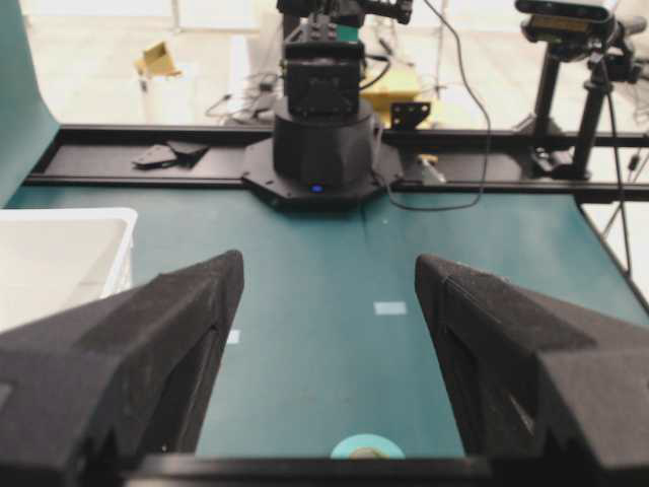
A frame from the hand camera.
What distance is the tape near <366, 446> from the camera at? I need it in meters. Just the number.
0.456

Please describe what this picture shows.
The picture shows a view between two dark gripper fingers of a teal work surface with a white container at the left, a round light-green object near the bottom, and black robotic equipment mounted on a metal frame at the back.

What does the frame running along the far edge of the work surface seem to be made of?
It seems to be made of black metal.

Give me the depth of the spot at pixel <346, 210>. I need it in meters. Just the number.
0.758

